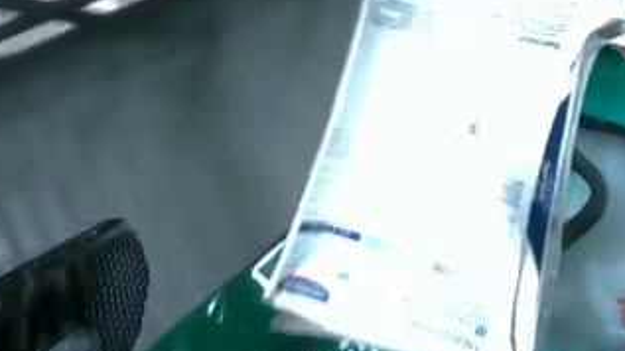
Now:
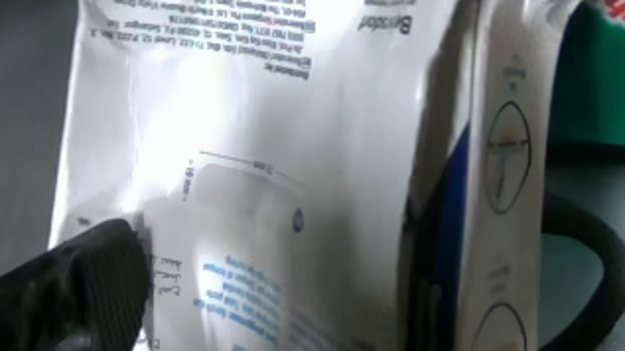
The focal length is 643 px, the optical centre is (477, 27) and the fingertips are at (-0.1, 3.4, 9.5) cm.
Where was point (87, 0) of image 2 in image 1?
[369, 2]
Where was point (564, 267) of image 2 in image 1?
[573, 186]
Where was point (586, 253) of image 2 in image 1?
[582, 181]
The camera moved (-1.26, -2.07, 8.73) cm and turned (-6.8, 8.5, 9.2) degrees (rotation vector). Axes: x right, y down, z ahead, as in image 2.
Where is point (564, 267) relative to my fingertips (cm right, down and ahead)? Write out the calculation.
Same point in image 1: (573, 186)
Lens distortion: small
With the camera's turn undone = (573, 186) rotated by (6.8, -8.5, -9.2) degrees = (494, 96)
Disparity in y = 96 - 267 = -171 px
Pixels from centre = 96 - 27 = 69 px
Depth = (focal length * move down - pixels from centre * move ahead) / disparity = (643 * (-2.07) - 69 * 8.73) / (-171) = (-1331.01 - 602.37) / (-171) = -1933.38 / (-171) = 11.3 cm
Right of the camera = (x - centre x) * depth / focal length = (564 - 477) * 11.3 / 643 = 1.5 cm
Down from the camera = (y - centre y) * depth / focal length = (267 - 27) * 11.3 / 643 = 4.2 cm
From the fingertips = (right, down, depth) - fingertips = (1.5, 4.2, 11.3) - (-0.1, 3.4, 9.5) = (1.6, 0.8, 1.8) cm
If I closed now, would that point be between the fingertips? maybe
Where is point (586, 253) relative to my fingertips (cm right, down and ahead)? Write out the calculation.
Same point in image 1: (582, 181)
Lens distortion: small
With the camera's turn undone = (582, 181) rotated by (6.8, -8.5, -9.2) degrees = (501, 90)
Disparity in y = 90 - 253 = -163 px
Pixels from centre = 90 - 27 = 63 px
Depth = (focal length * move down - pixels from centre * move ahead) / disparity = (643 * (-2.07) - 63 * 8.73) / (-163) = (-1331.01 - 549.99) / (-163) = -1881 / (-163) = 11.5 cm
Right of the camera = (x - centre x) * depth / focal length = (586 - 477) * 11.5 / 643 = 1.9 cm
Down from the camera = (y - centre y) * depth / focal length = (253 - 27) * 11.5 / 643 = 4.0 cm
From the fingertips = (right, down, depth) - fingertips = (1.9, 4.0, 11.5) - (-0.1, 3.4, 9.5) = (2.0, 0.6, 2.0) cm
If I closed now, would that point be between the fingertips? maybe
